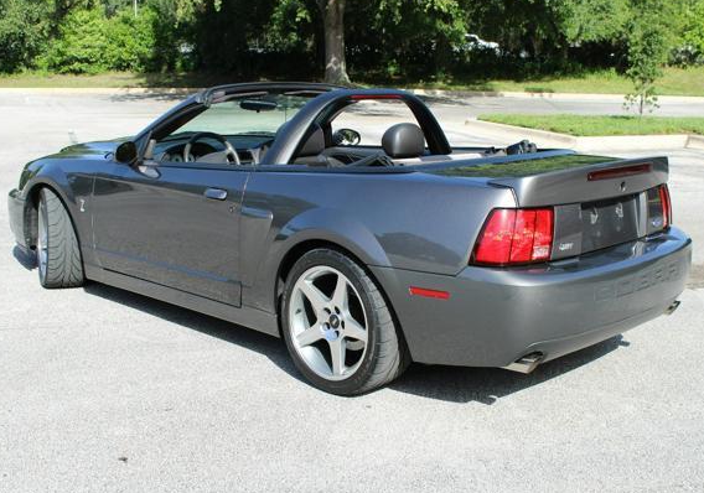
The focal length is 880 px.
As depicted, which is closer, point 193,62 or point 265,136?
point 265,136

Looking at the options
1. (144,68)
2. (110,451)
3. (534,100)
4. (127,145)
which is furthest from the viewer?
(144,68)

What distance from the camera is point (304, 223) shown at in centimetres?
422

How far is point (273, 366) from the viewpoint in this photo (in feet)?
15.3

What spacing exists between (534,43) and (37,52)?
22.6 metres

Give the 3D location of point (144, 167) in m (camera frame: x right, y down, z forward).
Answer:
(-1.22, -0.46, 5.19)

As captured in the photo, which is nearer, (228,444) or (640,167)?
(228,444)

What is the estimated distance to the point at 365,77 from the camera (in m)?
39.2

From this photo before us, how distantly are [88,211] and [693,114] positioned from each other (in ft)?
81.9

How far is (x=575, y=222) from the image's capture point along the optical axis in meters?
3.97

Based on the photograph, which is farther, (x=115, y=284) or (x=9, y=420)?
(x=115, y=284)

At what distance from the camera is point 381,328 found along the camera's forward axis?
3.97 meters

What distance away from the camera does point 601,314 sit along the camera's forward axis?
3931mm

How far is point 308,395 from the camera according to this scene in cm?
426

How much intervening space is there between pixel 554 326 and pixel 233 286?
67.9 inches

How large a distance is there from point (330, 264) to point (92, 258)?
215cm

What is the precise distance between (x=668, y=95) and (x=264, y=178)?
1290 inches

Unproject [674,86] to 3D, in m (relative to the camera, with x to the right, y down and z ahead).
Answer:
(14.16, -7.04, 38.87)

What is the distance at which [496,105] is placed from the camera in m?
29.2

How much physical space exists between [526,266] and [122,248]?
262 cm

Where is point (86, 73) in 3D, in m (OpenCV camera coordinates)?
(-11.32, -7.36, 37.54)

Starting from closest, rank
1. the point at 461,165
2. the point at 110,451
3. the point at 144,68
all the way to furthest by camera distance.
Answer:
the point at 110,451
the point at 461,165
the point at 144,68

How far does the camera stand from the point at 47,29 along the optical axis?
35.0 meters
